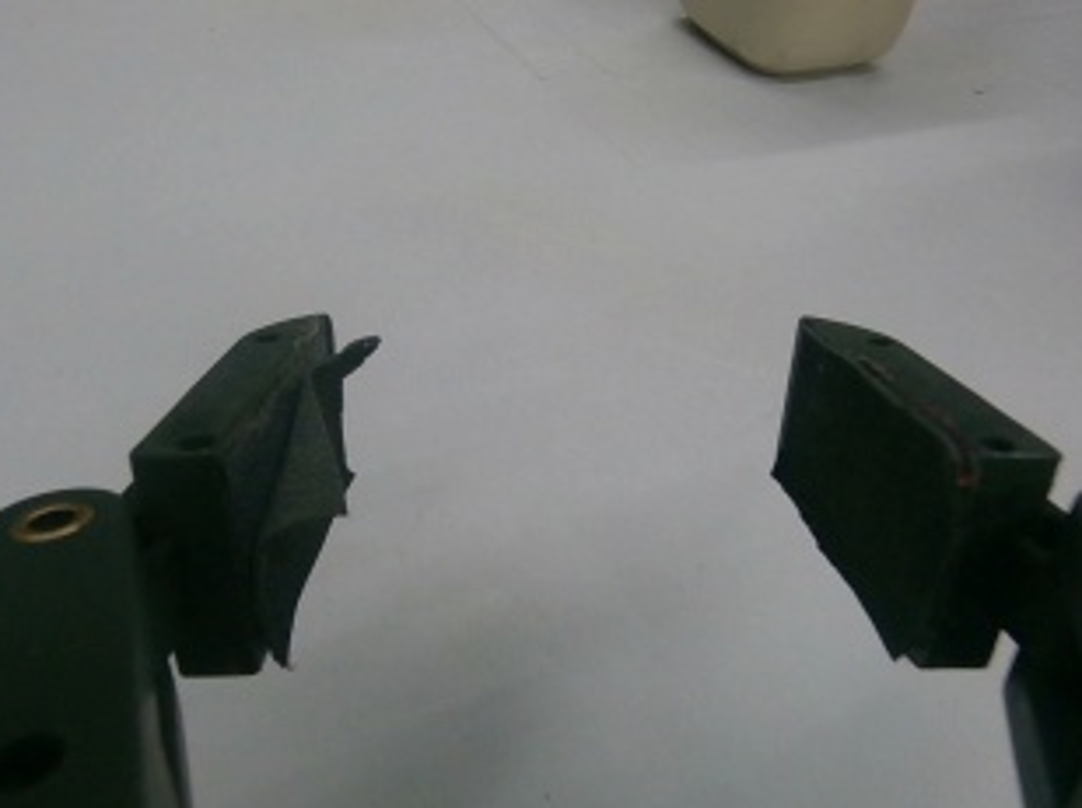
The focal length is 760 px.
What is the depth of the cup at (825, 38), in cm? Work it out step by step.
True size ≈ 8.1 cm
Endpoints: (705, 38), (898, 38)
Size in pixels = 898 - 705 = 193 px
Depth = focal length · true size / size in pixels = 760 · 8.1 / 193 = 31.9 cm
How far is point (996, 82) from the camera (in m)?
0.350
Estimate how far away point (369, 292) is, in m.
0.201
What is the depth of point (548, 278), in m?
0.214
